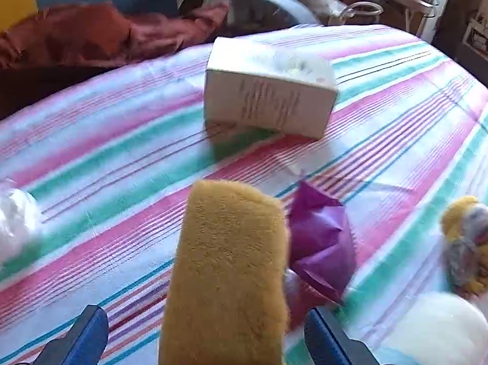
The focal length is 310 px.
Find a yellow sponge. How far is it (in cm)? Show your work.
Pixel: (225, 323)
Edge pixels: (171, 277), (282, 281)
Span in pixels = √((282 - 171)² + (281 - 277)²) = 111 px
Actual span ≈ 4.2 cm
Depth = focal length × actual span / span in pixels = 310 × 4.2 / 111 = 11.7 cm
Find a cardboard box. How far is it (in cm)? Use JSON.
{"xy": [286, 90], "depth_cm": 19.9}
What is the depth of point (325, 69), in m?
0.203
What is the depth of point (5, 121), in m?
0.240
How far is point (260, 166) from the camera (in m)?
0.211
